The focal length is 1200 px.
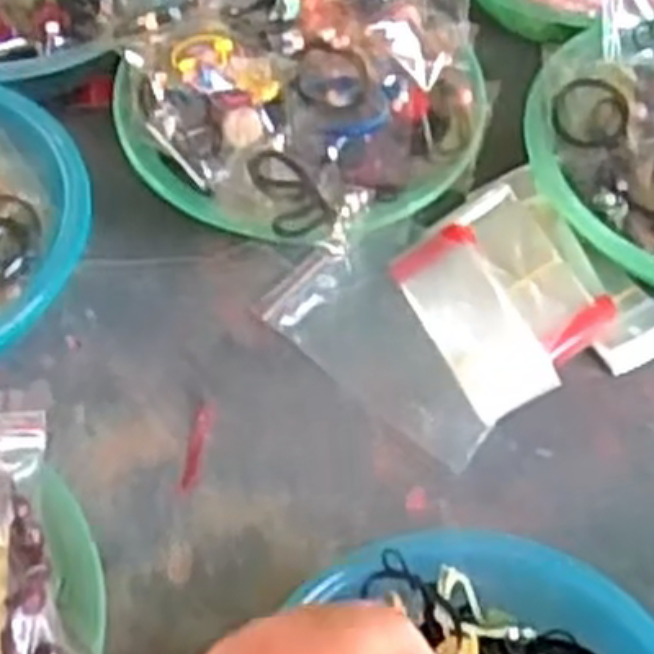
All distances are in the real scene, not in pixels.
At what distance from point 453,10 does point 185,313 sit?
263 mm

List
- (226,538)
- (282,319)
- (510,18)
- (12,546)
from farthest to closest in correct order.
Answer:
(510,18) > (282,319) > (226,538) > (12,546)

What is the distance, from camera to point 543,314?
735 millimetres

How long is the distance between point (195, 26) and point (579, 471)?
37.0 cm

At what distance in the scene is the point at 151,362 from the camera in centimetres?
75.3

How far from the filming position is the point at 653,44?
0.82 meters

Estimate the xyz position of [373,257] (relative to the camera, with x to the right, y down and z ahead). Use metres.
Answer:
(0.031, -0.046, 0.790)

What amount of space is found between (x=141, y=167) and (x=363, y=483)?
236 millimetres

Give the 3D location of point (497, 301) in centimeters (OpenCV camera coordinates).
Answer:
(10.5, -1.6, 74.3)

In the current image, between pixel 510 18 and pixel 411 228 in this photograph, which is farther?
pixel 510 18

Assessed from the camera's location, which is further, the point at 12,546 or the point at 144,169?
the point at 144,169

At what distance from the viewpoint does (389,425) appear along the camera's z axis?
72.7 cm

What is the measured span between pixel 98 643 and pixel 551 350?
313 millimetres

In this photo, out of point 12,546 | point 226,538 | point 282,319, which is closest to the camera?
point 12,546

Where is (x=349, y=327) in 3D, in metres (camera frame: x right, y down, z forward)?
(0.014, 0.000, 0.764)

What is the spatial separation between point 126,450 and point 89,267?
0.450 feet

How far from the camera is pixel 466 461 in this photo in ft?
2.34

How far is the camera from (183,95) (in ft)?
2.43

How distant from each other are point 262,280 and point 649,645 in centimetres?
33.2

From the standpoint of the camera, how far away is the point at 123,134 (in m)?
0.75

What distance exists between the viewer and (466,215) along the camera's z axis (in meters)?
0.79

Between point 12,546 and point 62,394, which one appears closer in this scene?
point 12,546

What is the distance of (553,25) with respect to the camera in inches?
33.27
